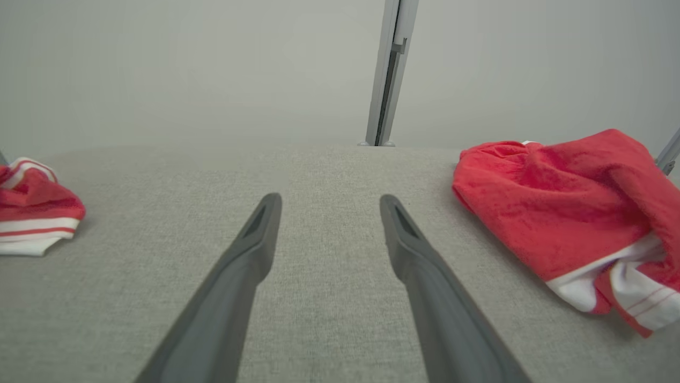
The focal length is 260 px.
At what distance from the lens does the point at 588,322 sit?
184mm

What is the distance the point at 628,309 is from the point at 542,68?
0.716 m

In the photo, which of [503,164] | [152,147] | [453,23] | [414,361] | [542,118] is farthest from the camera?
[542,118]

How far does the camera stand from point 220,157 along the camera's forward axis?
1.168 feet

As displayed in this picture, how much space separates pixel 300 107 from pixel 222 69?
7.60 inches

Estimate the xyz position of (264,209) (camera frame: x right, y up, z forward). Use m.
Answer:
(-0.026, -0.006, 0.091)

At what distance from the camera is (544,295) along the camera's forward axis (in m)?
0.198

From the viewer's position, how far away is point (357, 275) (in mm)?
202

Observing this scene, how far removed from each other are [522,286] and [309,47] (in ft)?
1.918

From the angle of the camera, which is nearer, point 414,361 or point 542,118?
point 414,361

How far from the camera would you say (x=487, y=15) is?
576 mm

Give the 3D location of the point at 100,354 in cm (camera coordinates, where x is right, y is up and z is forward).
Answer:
(-14.1, -9.6, 14.8)

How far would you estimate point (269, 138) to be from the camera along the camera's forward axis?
0.689m

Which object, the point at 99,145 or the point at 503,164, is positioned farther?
the point at 99,145

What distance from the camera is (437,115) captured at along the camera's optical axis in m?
0.708

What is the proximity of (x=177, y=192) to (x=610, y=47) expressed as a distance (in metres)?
1.018

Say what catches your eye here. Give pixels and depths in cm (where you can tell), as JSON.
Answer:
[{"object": "cloth", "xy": [29, 213]}, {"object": "garment", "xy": [566, 213], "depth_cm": 19.7}]

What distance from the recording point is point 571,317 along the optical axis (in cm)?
18.6
